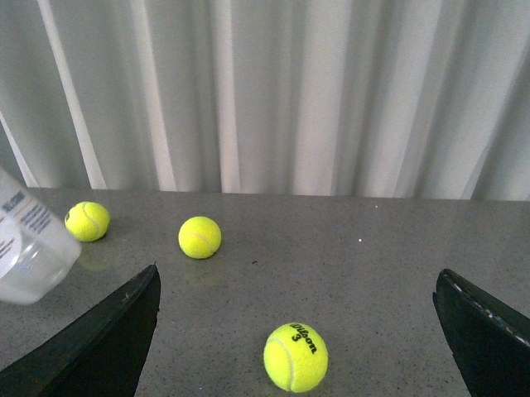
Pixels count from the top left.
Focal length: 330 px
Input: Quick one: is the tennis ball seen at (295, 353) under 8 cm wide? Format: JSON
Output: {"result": true}
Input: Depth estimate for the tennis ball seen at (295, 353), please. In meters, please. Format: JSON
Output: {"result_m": 0.319}
